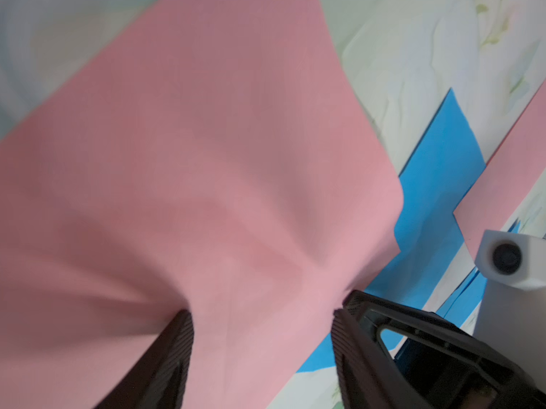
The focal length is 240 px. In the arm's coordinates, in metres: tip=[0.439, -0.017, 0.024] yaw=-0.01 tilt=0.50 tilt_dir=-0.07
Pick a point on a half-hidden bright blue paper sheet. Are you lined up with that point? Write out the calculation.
Half-hidden bright blue paper sheet: pixel (444, 167)
Spot straight below the gripper: (246, 287)
Error right in the picture ≈ 0.137 m
Error up in the picture ≈ 0.027 m
Picture right, in the arm's axes = (cos(yaw), sin(yaw)) = (cos(-0.01), sin(-0.01)) = (1.000, -0.010)
Picture up, in the arm's axes = (-sin(yaw), cos(yaw)) = (0.010, 1.000)
Move = error right * picture right + error up * picture up = 0.137 * (1.000, -0.010) + 0.027 * (0.010, 1.000) = (0.137, 0.026) m
New position = tip + move = (0.439, -0.017) + (0.137, 0.026) = (0.576, 0.009) m
Length of the move = sqrt(0.137^2 + 0.026^2) = 0.139 m
Lined up (within 0.02 m)? 0.139 >= 0.02, so no
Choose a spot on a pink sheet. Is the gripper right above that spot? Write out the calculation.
Pink sheet: pixel (196, 182)
Spot straight below the gripper: (246, 287)
Error right in the picture ≈ -0.015 m
Error up in the picture ≈ 0.055 m
Picture right, in the arm's axes = (cos(yaw), sin(yaw)) = (cos(-0.01), sin(-0.01)) = (1.000, -0.010)
Picture up, in the arm's axes = (-sin(yaw), cos(yaw)) = (0.010, 1.000)
Move = error right * picture right + error up * picture up = -0.015 * (1.000, -0.010) + 0.055 * (0.010, 1.000) = (-0.014, 0.055) m
New position = tip + move = (0.439, -0.017) + (-0.014, 0.055) = (0.425, 0.038) m
Length of the move = sqrt((-0.014)^2 + 0.055^2) = 0.057 m
Lined up (within 0.02 m)? 0.057 >= 0.02, so no
